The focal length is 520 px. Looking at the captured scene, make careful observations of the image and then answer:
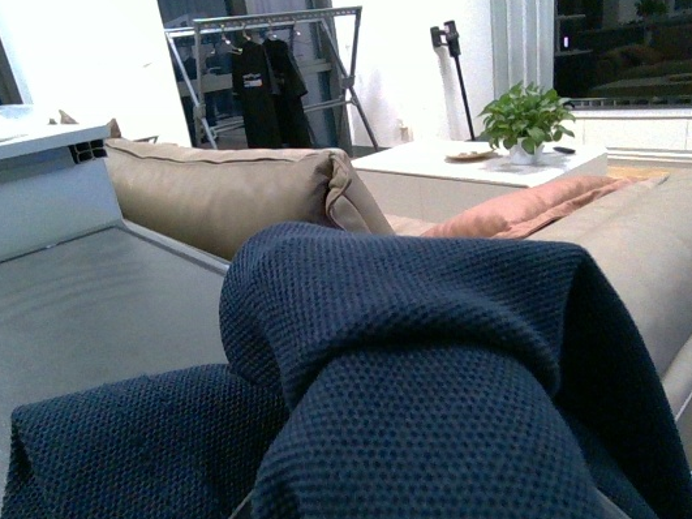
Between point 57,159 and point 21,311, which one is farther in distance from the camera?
point 57,159

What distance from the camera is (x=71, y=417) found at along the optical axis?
83 mm

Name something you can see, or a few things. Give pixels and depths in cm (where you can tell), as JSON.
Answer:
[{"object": "clothes rack", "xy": [271, 17]}, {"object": "navy garment", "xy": [425, 415], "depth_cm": 6.0}, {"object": "potted plant", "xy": [528, 120]}, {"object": "beige sofa", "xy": [231, 193], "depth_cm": 74.9}]

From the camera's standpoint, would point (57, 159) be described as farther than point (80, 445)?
Yes

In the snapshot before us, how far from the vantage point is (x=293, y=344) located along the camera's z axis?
0.07 m

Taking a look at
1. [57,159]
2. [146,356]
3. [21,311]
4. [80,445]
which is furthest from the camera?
[57,159]

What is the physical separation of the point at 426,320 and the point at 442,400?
10mm

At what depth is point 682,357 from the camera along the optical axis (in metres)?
0.57

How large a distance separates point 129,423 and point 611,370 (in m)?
0.09

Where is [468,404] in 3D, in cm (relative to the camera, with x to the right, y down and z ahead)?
(1.4, 1.7, 6.1)

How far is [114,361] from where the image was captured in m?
0.30

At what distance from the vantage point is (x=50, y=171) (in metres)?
0.59

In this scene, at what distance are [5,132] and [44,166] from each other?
0.06 m

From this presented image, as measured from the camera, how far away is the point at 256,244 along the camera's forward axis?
0.09 meters

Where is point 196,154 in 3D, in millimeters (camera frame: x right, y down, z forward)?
(-254, -177, 881)

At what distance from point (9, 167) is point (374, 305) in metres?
0.62

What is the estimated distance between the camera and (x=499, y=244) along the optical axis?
78 mm

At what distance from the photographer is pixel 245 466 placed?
86 mm
